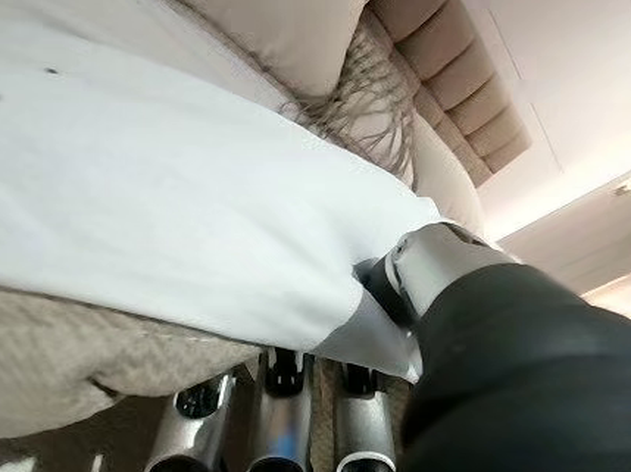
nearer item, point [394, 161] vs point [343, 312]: Point [343, 312].
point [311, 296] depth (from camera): 4.3 inches.
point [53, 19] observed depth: 23.0 inches.
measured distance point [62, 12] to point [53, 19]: 1.1 inches.
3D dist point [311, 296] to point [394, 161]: 50.6 inches.
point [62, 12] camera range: 23.9 inches.
